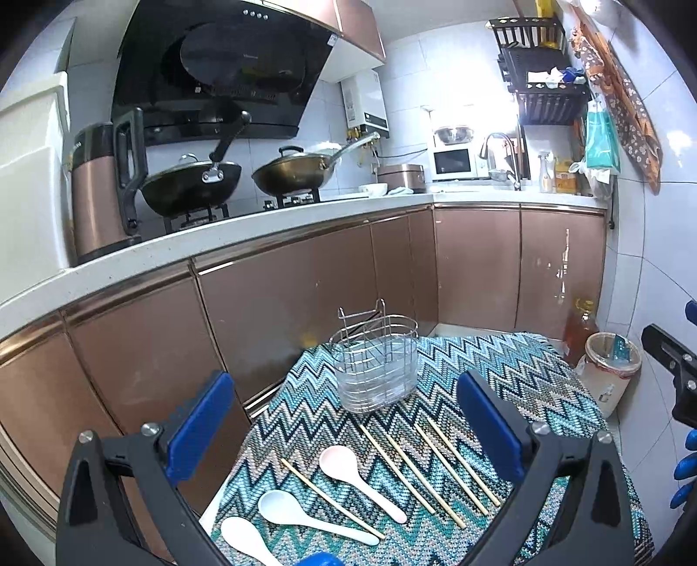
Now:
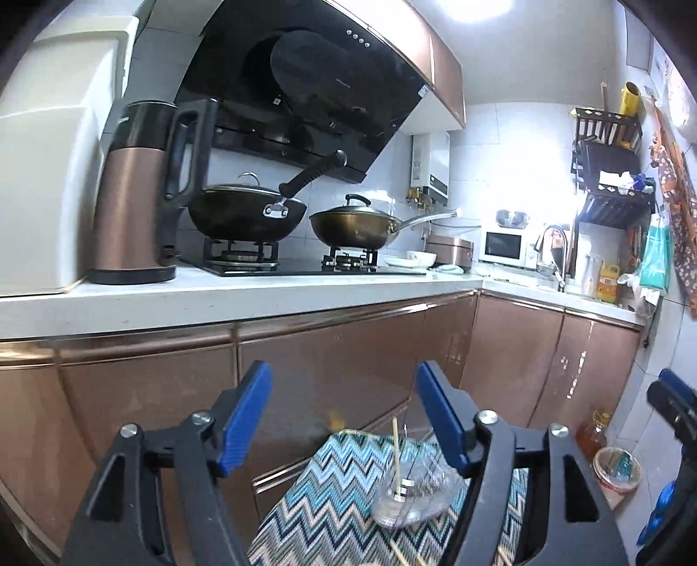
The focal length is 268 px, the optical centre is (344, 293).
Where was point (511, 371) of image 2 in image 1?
[483, 274]
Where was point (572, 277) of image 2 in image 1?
[528, 178]
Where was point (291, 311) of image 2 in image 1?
[233, 241]
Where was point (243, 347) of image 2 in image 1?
[201, 277]
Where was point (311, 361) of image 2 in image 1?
[263, 282]
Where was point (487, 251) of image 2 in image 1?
[438, 171]
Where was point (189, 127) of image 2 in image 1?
[126, 134]
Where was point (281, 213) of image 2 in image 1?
[218, 177]
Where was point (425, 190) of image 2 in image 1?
[363, 127]
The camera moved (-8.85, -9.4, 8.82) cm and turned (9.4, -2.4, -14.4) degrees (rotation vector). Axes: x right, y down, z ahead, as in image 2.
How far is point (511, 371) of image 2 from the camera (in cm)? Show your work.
Match in image 1: (483, 274)
Lens distortion: too large to triangulate
Estimated depth ≈ 107.3 cm
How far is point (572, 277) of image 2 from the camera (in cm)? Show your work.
Match in image 1: (528, 178)
Lens distortion: too large to triangulate
Estimated depth ≈ 121.8 cm
